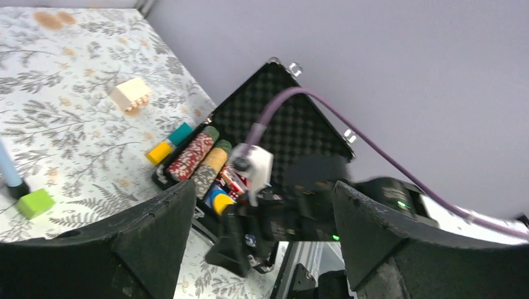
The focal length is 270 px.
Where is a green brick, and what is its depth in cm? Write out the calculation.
Location: (33, 204)
Opposite edges: (30, 193), (40, 214)
Size in the image = sqrt((40 - 30)**2 + (214 - 193)**2) = 23 px
Physical size ~ 2.8 cm
Distance = focal length * physical size / size in the image = 270 * 2.8 / 23 = 32.9 cm
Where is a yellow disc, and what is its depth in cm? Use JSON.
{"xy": [223, 197], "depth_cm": 52.8}
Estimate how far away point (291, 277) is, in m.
0.610
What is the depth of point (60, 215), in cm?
35.3
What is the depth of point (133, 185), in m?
0.450
